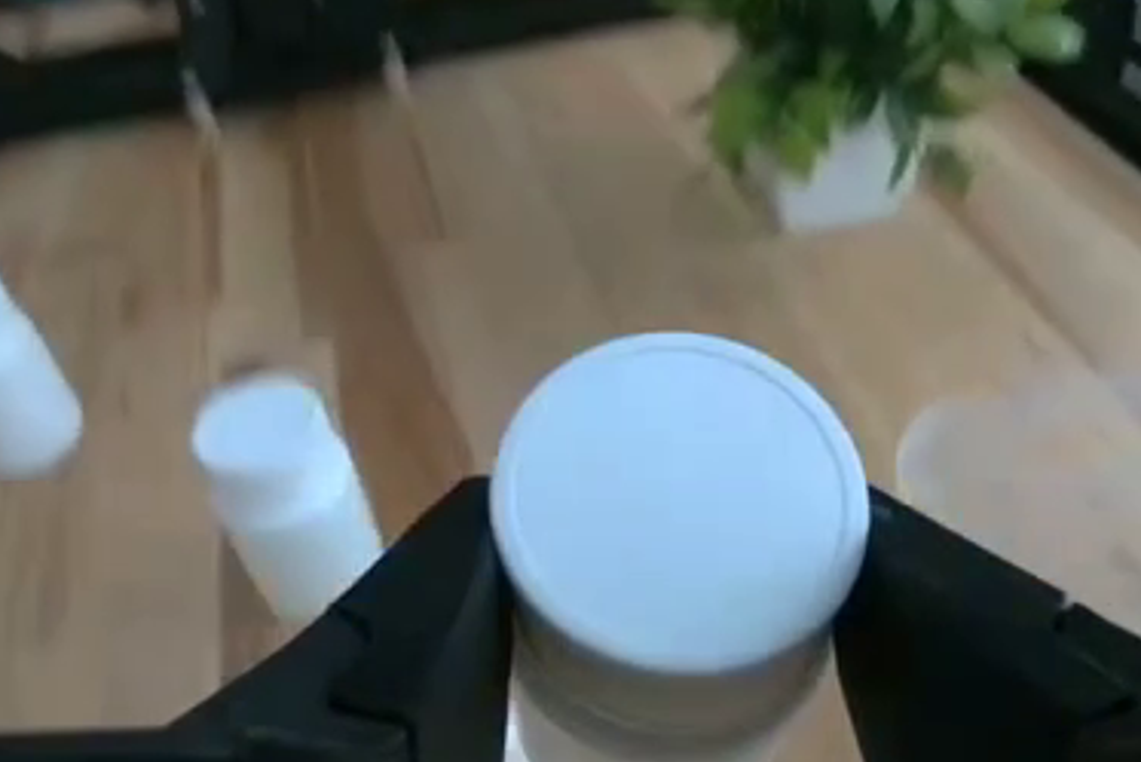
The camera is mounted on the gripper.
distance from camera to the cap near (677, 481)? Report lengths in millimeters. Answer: Roughly 84 mm.
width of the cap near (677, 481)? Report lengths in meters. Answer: Roughly 0.032 m.
